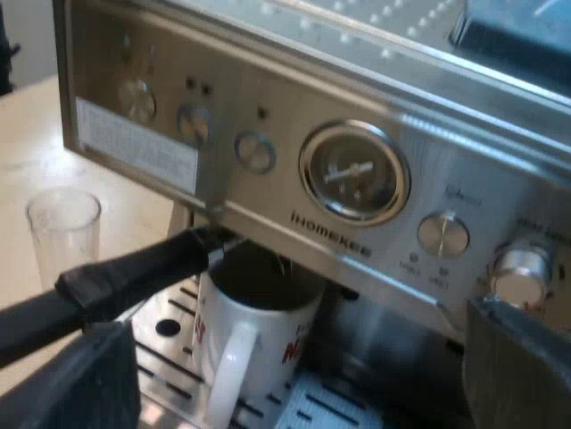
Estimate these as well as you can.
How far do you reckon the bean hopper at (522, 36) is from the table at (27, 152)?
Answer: ~22.5 inches
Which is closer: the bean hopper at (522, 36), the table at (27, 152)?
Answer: the bean hopper
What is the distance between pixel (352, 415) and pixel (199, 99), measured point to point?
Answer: ~10.4 inches
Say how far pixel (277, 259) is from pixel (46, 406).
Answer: ~11.4 inches
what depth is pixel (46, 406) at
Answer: ~2.8 inches
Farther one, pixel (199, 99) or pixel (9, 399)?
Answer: pixel (199, 99)
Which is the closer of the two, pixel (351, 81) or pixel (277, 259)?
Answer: pixel (351, 81)
